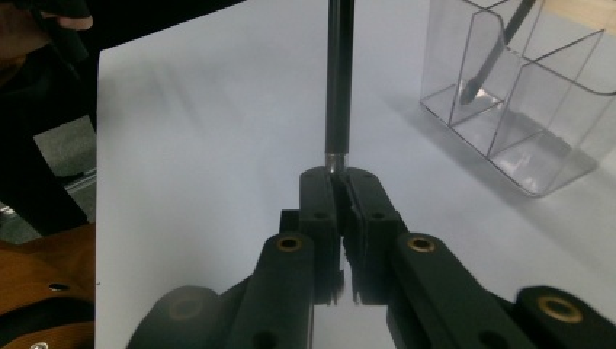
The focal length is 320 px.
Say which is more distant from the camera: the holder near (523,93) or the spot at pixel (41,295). the spot at pixel (41,295)
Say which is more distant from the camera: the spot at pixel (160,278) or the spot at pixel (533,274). the spot at pixel (160,278)
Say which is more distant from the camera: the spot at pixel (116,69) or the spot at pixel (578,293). the spot at pixel (116,69)
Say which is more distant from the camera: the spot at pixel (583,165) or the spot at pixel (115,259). the spot at pixel (115,259)
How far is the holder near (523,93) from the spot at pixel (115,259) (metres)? Best guess: 0.297 metres.
